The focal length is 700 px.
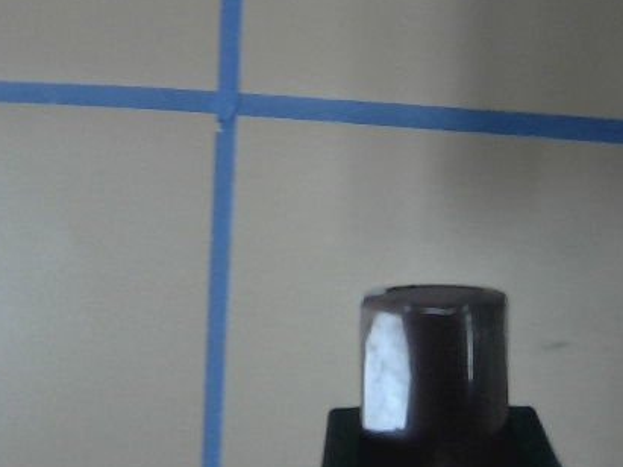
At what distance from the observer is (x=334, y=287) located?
11.65 inches

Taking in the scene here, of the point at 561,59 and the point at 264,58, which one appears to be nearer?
the point at 561,59

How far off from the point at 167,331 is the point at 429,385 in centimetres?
20.9

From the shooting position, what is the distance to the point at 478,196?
27.3cm

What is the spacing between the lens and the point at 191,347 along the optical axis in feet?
1.050

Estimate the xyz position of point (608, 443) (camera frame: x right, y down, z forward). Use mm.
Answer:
(118, 84, 273)

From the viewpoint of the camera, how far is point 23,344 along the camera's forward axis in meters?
0.346

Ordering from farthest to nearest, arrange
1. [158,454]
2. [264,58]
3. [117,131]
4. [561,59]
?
[158,454]
[117,131]
[264,58]
[561,59]

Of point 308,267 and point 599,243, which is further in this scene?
point 308,267

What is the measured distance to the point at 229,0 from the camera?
0.950 feet

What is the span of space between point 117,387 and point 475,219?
181mm

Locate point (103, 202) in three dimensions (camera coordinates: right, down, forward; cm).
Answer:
(-9.2, -1.4, 32.1)

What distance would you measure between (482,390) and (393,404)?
1.7 cm

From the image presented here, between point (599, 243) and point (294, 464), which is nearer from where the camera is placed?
point (599, 243)

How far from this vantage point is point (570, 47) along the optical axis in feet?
0.832

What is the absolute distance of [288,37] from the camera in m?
0.284

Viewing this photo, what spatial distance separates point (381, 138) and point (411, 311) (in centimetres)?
15.7

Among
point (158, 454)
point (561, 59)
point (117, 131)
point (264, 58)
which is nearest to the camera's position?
point (561, 59)

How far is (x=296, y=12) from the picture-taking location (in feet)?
0.925

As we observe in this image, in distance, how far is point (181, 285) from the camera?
317 mm

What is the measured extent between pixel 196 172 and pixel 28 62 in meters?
0.092

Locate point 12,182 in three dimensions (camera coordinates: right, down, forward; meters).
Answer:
(-0.136, -0.024, 0.333)
